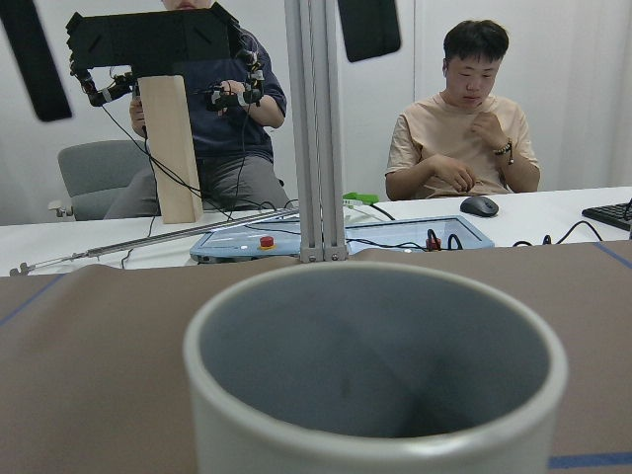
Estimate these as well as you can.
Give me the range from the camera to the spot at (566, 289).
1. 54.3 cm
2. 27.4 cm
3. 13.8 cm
1. 54.3 cm
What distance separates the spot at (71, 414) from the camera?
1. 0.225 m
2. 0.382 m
2. 0.382 m
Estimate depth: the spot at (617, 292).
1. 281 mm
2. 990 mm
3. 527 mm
3. 527 mm
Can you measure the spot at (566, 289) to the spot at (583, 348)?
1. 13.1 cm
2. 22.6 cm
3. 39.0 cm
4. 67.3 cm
1. 13.1 cm
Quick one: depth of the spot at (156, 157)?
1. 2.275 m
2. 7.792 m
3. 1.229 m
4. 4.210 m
3. 1.229 m
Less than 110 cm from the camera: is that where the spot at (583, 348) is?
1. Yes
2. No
1. Yes
